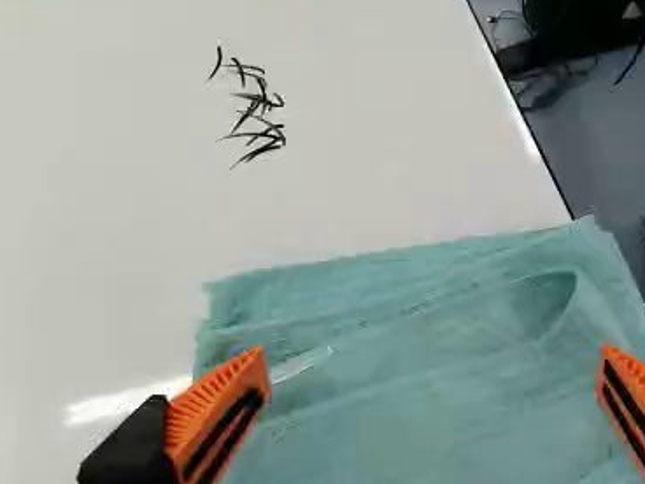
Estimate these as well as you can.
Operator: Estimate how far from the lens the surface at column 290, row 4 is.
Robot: That's 0.346 m.
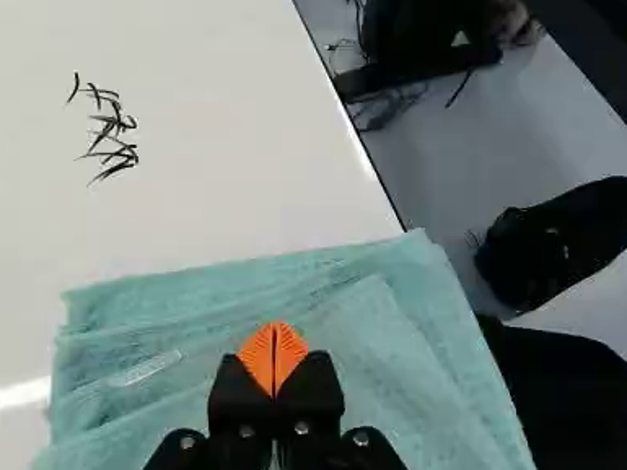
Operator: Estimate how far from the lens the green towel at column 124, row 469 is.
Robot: That's 0.164 m.
